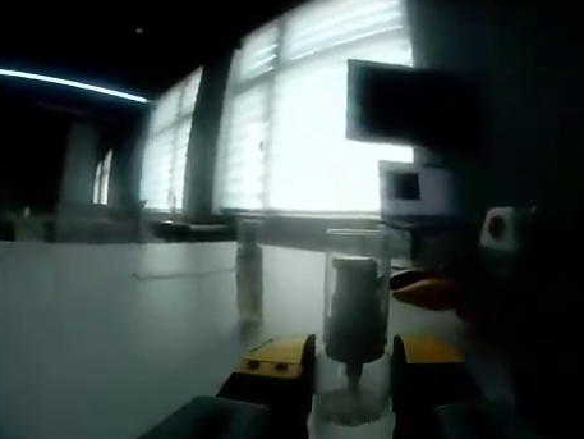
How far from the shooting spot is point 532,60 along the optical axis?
26.29 inches

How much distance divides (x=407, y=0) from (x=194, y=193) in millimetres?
2511

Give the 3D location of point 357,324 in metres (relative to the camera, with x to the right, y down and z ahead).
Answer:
(0.022, 0.037, 0.090)

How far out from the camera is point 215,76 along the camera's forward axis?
266.7 centimetres

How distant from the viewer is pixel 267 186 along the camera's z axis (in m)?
1.99

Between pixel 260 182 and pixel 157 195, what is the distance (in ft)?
6.68

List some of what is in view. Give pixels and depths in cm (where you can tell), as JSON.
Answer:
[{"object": "clear cover", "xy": [355, 269]}, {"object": "clear pump bottle", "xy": [349, 429]}, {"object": "dark monitor", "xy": [415, 109], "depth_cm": 96.2}]

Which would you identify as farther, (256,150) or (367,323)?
(256,150)

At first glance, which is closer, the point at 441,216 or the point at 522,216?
the point at 522,216

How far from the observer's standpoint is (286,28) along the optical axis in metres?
2.02

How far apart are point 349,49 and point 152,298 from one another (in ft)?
6.16

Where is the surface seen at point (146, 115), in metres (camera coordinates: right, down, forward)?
(-2.605, -1.748, 3.994)

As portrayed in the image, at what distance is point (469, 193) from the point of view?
38.03 inches

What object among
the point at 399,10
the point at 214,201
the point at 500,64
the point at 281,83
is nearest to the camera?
the point at 500,64

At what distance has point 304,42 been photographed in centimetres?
186.6

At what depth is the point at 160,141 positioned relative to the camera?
11.377ft

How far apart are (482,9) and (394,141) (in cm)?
100.7

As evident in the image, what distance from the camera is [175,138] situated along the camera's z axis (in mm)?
3127
